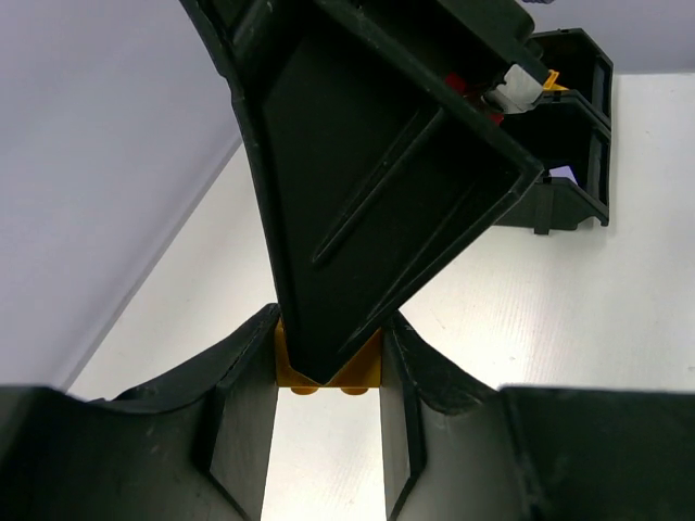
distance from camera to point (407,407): 72 mm
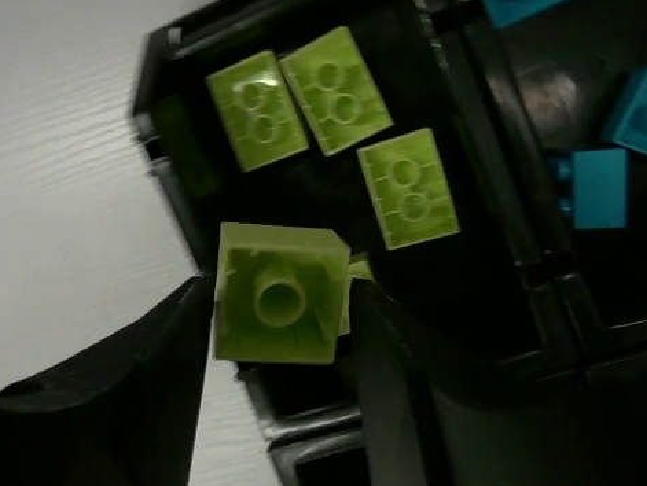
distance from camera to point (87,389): 73 mm
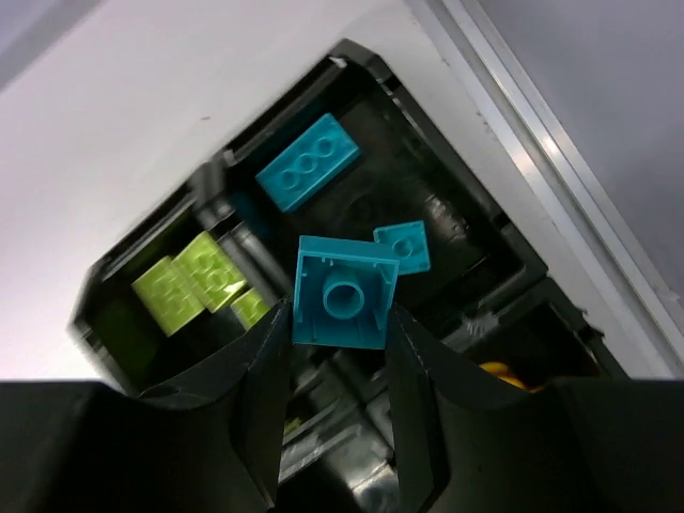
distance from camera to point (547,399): 37 mm
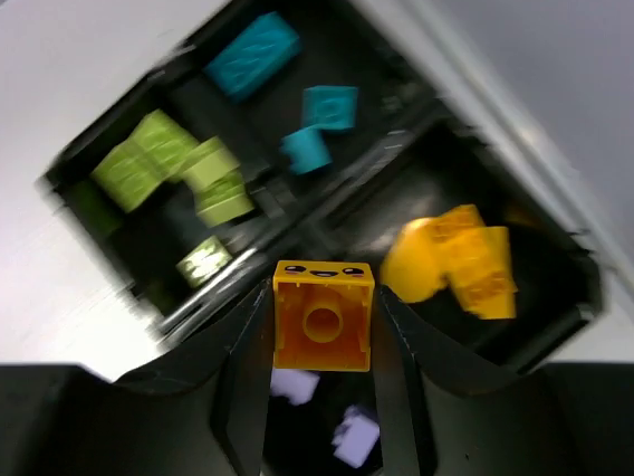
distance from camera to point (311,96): 336 mm
